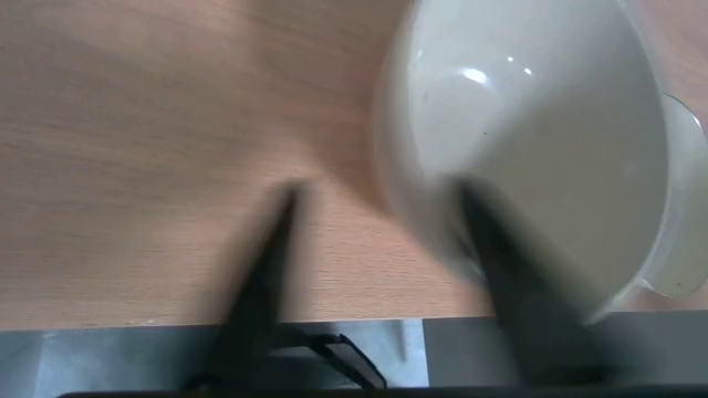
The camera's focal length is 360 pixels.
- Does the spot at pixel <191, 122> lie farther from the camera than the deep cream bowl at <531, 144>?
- no
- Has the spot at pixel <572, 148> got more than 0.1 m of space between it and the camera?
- yes
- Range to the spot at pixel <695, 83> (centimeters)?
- I'd estimate 32.5 cm.
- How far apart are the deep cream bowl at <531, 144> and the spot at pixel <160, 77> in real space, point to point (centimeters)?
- About 18.0 cm, straight-line.
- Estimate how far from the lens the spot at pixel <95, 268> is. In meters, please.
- About 0.110 m from the camera.
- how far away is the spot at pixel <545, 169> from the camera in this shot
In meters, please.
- Somewhere near 0.197 m.
